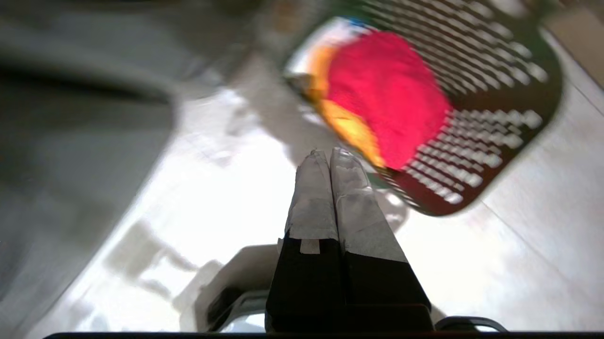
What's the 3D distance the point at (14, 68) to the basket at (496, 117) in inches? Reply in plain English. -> I get 24.3 in.
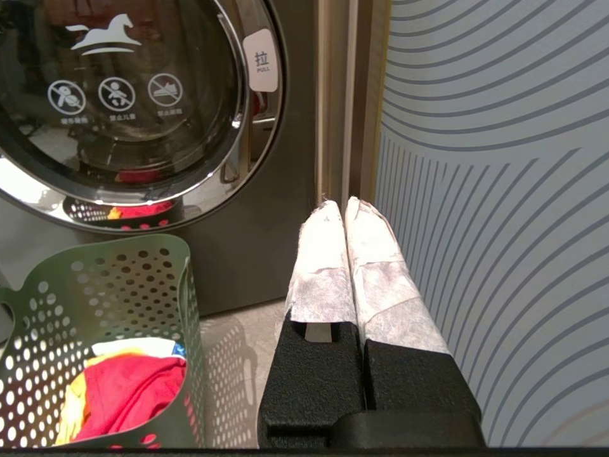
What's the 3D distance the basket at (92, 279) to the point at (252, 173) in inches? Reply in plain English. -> I get 14.3 in.
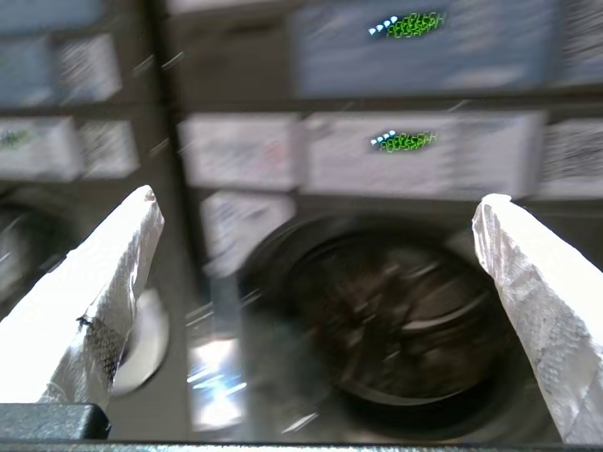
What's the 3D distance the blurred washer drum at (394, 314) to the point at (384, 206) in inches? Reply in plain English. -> I get 7.6 in.
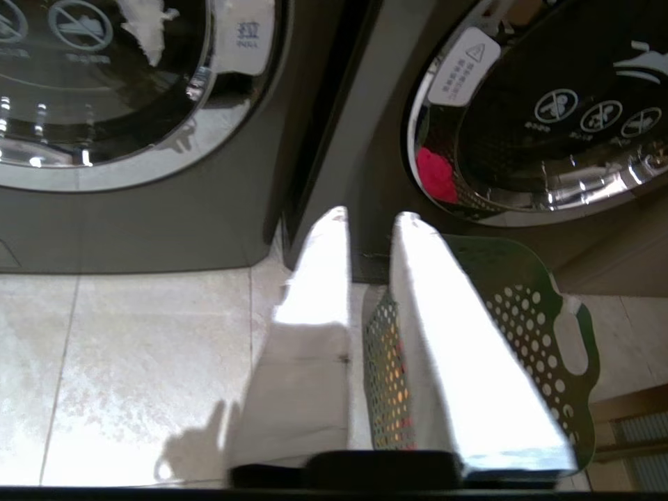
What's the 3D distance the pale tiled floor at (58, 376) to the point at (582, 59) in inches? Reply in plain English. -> I get 36.4 in.
